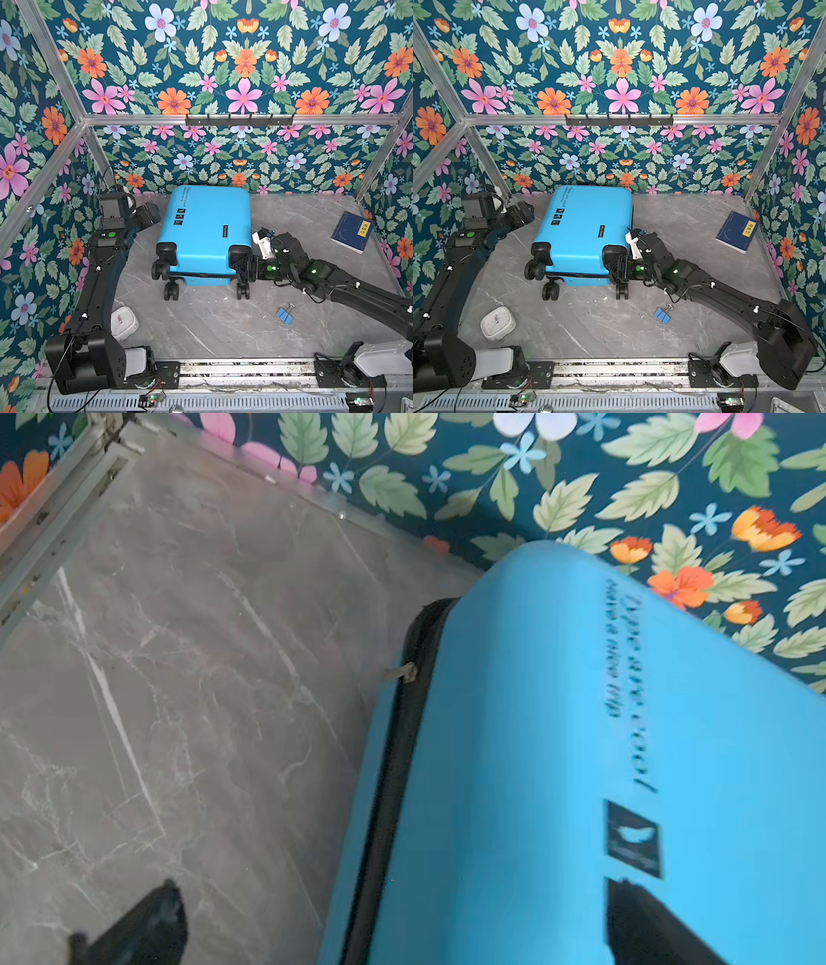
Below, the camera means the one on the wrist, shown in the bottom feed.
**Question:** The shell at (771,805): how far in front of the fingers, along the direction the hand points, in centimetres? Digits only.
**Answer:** 9.9

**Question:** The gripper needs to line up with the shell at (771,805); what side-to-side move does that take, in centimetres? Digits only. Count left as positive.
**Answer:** -17.4

